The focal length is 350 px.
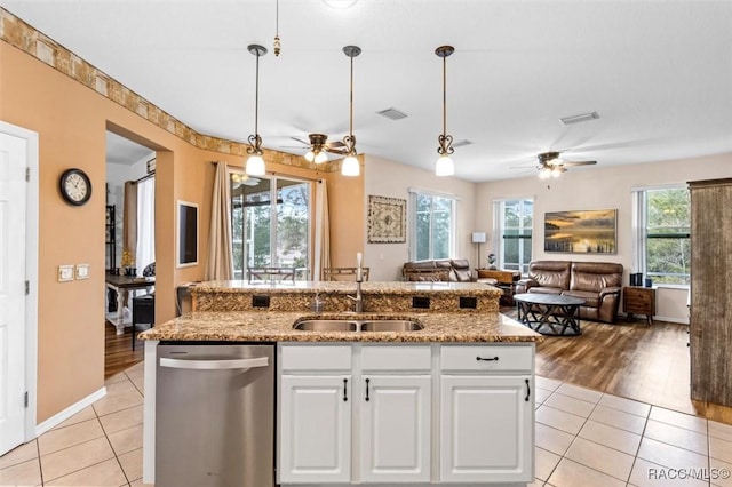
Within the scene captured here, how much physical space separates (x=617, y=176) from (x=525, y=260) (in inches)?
93.3

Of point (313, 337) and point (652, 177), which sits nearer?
point (313, 337)

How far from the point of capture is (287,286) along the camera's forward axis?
2.57 metres

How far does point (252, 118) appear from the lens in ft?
13.7

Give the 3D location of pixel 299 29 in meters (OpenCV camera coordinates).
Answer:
(-0.46, -1.49, 2.44)

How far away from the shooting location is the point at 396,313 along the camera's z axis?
2.42 m

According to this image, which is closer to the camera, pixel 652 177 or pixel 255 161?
pixel 255 161

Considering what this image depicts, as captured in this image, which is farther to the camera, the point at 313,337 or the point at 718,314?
the point at 718,314

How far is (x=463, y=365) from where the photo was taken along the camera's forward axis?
6.21 feet

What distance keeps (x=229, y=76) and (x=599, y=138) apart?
4.79 metres

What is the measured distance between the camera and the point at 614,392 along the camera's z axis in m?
3.24

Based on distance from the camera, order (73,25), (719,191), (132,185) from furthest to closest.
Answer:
(132,185) > (719,191) > (73,25)

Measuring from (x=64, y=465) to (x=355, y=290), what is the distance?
211 centimetres

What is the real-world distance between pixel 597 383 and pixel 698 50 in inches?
116

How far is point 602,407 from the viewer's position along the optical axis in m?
2.96

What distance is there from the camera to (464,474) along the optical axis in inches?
74.2

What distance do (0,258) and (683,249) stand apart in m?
8.73

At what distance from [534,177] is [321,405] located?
7.24 meters

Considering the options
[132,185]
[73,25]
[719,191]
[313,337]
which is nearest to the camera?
[313,337]

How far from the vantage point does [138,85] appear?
3.36m

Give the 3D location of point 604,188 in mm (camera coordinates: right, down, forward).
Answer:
(4544, -1057, 6695)

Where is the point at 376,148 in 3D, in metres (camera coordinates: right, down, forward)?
(0.17, -1.48, 5.45)

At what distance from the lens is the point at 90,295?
3018 millimetres
